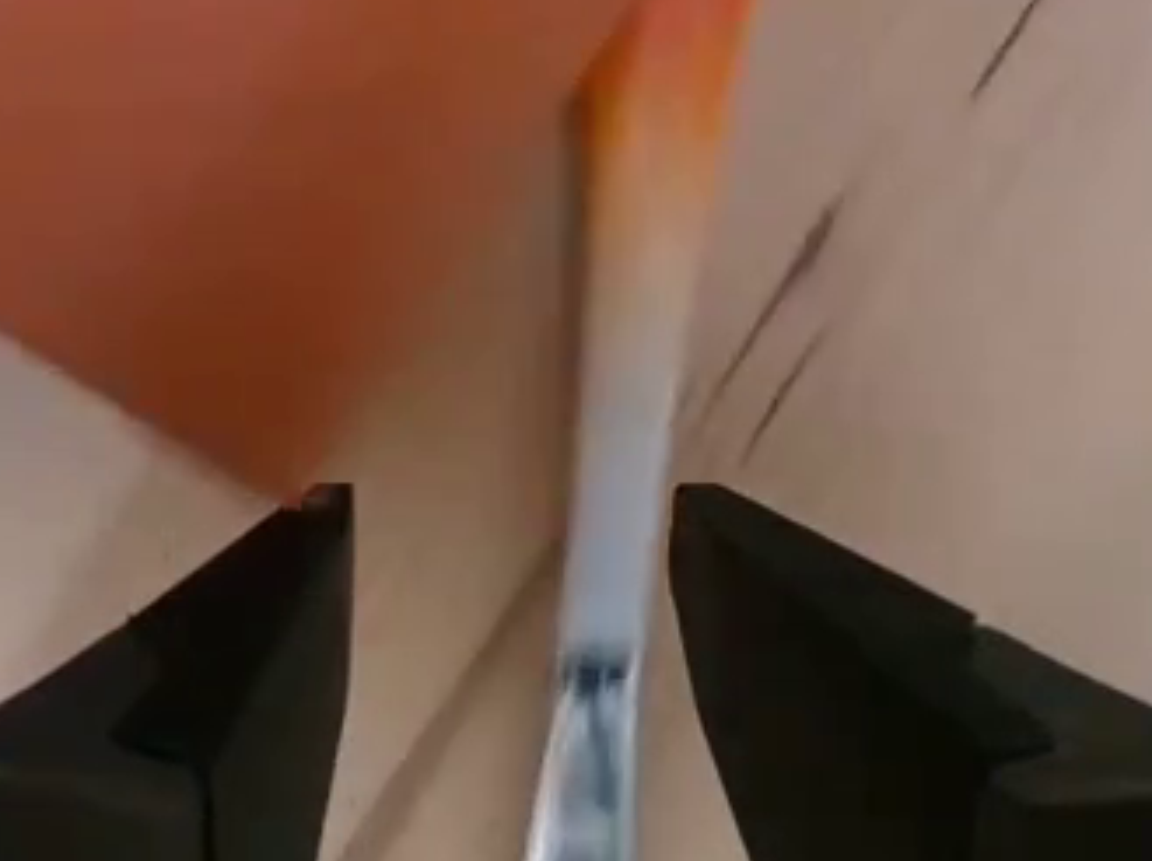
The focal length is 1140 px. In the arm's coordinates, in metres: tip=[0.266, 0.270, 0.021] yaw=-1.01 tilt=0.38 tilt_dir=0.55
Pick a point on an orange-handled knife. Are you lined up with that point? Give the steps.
Orange-handled knife: at (618, 456)
Spot straight below the gripper: (508, 510)
Gap right in the image ≈ 0.012 m
Gap up in the image ≈ 0.006 m
Image right, in the arm's axes = (cos(yaw), sin(yaw)) = (cos(-1.01), sin(-1.01)) = (0.532, -0.847)
Image up, in the arm's axes = (-sin(yaw), cos(yaw)) = (0.847, 0.532)
Move = gap right × image right + gap up × image up = 0.012 × (0.532, -0.847) + 0.006 × (0.847, 0.532) = (0.011, -0.007) m
Target = tip + move = (0.266, 0.270) + (0.011, -0.007) = (0.277, 0.263) m
Distance to move = √(0.011² + (-0.007)²) = 0.013 m
Lined up (within 0.02 m)? 0.013 < 0.02, so yes
